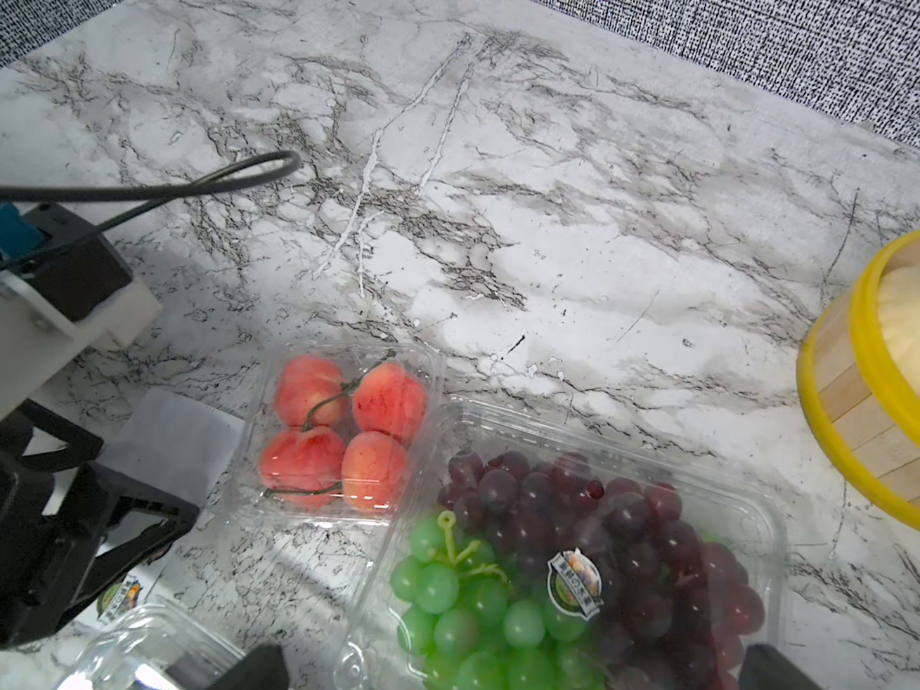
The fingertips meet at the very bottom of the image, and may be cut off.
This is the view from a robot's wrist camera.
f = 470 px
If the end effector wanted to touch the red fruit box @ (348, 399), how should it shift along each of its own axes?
left: 0.097m, down: 0.026m, forward: 0.177m
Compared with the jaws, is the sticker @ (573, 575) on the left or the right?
right
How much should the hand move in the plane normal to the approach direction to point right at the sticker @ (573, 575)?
right: 0.021m, down: 0.052m
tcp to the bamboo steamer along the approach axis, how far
0.152m
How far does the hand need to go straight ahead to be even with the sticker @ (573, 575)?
0.079m
